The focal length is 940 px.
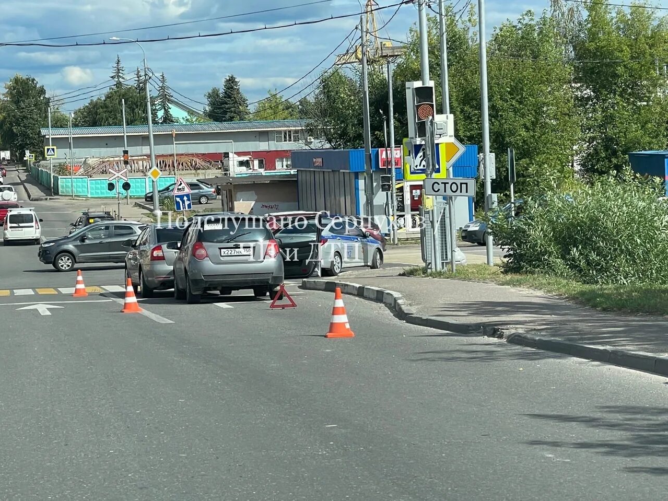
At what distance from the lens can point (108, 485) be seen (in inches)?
224

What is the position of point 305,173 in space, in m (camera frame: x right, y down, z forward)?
(-1.58, -4.33, 52.47)

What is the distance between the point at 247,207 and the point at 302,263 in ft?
95.7

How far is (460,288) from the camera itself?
16891 mm

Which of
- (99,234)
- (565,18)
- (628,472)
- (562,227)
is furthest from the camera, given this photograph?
(565,18)

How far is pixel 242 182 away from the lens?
50967 millimetres

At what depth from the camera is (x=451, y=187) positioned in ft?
60.0

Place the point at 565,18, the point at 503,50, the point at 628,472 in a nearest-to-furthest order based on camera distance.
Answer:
the point at 628,472 → the point at 503,50 → the point at 565,18

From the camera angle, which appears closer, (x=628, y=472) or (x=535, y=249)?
(x=628, y=472)

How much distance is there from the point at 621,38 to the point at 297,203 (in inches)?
873

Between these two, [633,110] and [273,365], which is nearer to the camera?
[273,365]

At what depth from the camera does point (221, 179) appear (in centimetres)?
5203

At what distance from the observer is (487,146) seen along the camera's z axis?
1001 inches

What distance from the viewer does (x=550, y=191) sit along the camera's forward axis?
2030cm

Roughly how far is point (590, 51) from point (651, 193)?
137 feet

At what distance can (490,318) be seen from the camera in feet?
41.9

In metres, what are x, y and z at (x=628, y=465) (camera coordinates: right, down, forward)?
(1.85, 1.35, 5.90)

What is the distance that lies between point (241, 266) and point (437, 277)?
4.32 m

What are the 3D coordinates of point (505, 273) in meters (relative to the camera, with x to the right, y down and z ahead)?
(3.56, 0.48, 19.42)

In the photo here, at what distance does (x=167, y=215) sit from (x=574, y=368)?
54.2 m

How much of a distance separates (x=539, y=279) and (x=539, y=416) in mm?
9972

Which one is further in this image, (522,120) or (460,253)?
(522,120)

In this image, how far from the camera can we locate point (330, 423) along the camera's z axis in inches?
285
